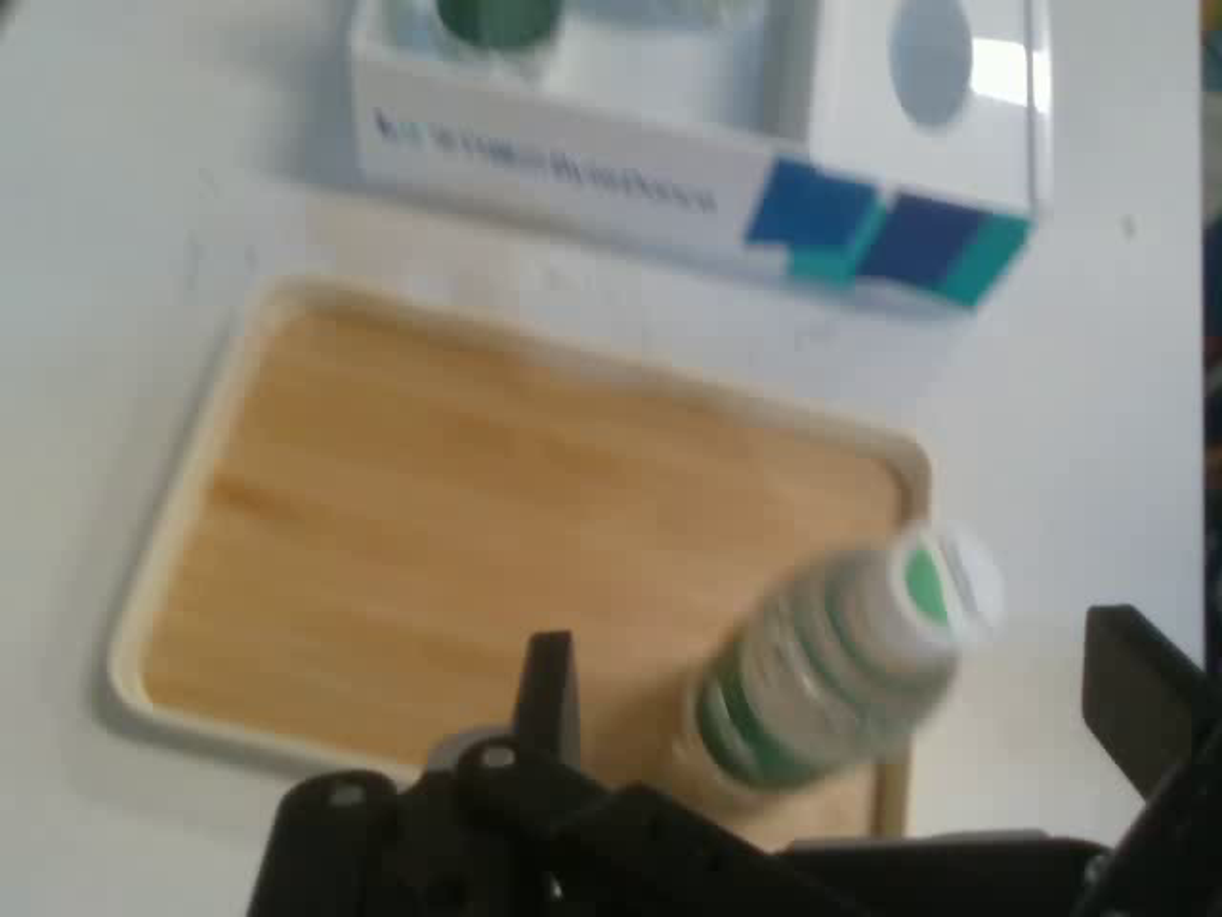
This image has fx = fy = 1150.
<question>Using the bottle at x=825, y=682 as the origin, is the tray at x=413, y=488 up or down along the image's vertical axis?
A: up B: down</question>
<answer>A</answer>
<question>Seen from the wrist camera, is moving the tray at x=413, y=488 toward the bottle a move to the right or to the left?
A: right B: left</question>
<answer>A</answer>
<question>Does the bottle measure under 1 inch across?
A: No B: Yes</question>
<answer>A</answer>
